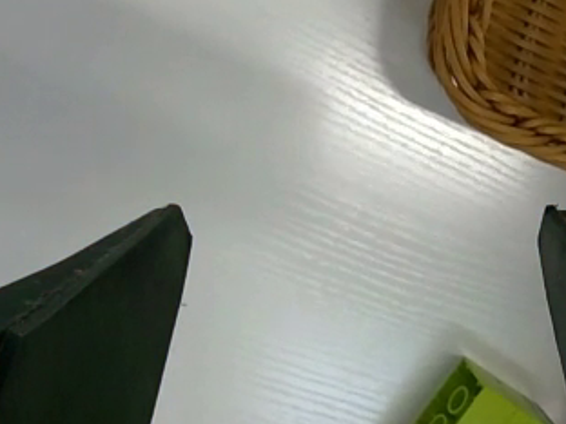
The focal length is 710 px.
Depth comparison between point (245, 345) and the tray @ (481, 44): which is farther? Answer in JSON.
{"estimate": "point (245, 345)"}
Depth comparison between point (102, 359) and point (536, 87): which is farther? Answer in JSON.
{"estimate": "point (536, 87)"}
Depth comparison between point (543, 341) and point (548, 133): which is farther? Answer in JSON.
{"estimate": "point (543, 341)"}
